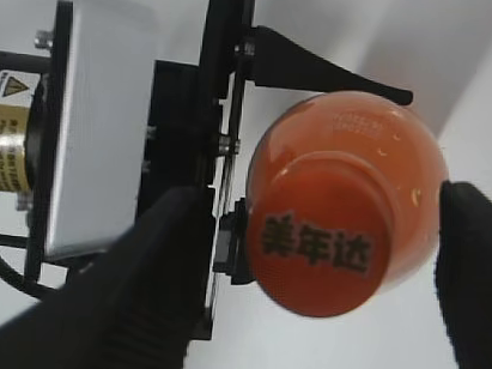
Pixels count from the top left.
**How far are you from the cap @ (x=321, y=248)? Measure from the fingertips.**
0.004 metres

